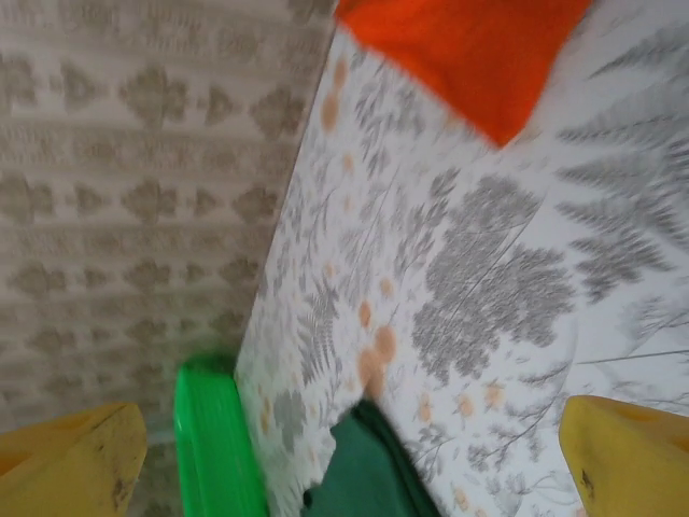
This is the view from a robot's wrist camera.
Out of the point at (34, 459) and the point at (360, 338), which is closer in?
The point at (34, 459) is closer to the camera.
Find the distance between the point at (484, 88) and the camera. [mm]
246 mm.
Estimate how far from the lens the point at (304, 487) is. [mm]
Roughly 545 mm.
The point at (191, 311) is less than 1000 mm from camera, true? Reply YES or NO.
YES
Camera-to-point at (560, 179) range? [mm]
Roughly 220 mm from the viewpoint.
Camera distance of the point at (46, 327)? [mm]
Approximately 621 mm.
